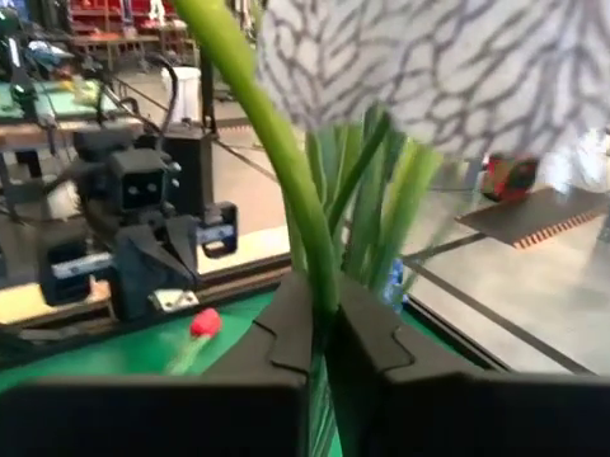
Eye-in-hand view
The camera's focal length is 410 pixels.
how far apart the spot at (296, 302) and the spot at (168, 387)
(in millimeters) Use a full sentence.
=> The 3D distance between the spot at (296, 302) and the spot at (168, 387) comes to 52 millimeters.
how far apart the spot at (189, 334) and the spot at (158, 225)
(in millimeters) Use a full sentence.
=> The 3D distance between the spot at (189, 334) and the spot at (158, 225) comes to 238 millimeters.
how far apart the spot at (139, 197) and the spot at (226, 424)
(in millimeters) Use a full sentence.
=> The 3D distance between the spot at (139, 197) and the spot at (226, 424) comes to 374 millimeters.
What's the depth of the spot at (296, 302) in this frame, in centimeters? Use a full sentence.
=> The z-distance from the camera to the spot at (296, 302) is 8.4 centimeters.
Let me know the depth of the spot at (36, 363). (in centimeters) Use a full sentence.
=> The estimated depth of the spot at (36, 363) from the camera is 48.8 centimeters.
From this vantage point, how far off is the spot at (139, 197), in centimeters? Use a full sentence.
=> The estimated depth of the spot at (139, 197) from the camera is 37.4 centimeters.
